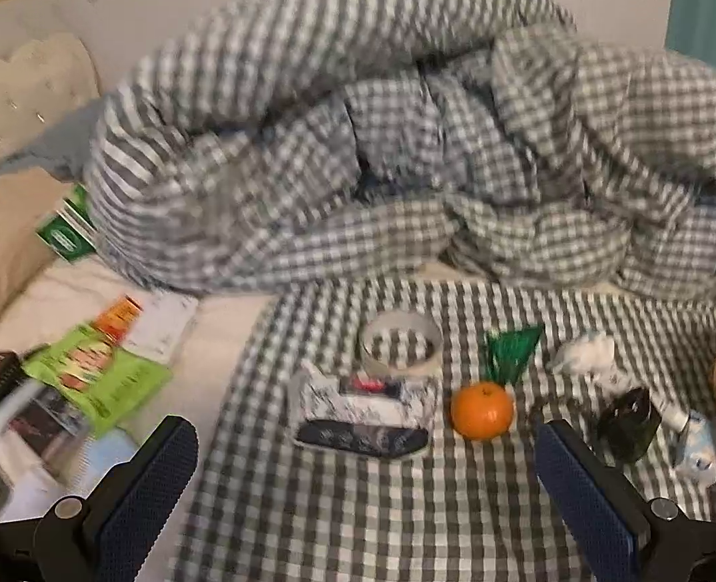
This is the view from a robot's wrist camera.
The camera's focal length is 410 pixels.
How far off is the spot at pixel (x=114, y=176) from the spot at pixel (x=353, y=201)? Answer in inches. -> around 11.6 inches
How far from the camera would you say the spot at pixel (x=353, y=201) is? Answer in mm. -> around 512 millimeters
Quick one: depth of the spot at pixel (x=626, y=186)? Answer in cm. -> around 39.7 centimeters
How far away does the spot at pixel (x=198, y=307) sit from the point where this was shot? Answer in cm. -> around 47.5 centimeters
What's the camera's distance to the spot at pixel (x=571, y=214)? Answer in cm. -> around 45.7 centimeters
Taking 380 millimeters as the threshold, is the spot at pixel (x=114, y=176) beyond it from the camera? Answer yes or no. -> no
